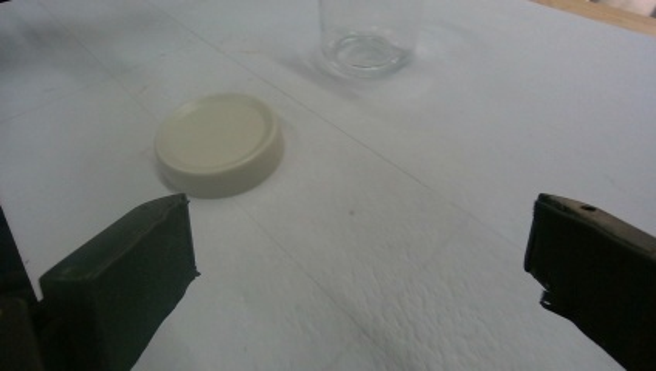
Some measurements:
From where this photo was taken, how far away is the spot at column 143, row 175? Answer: 22.6 cm
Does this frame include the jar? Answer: yes
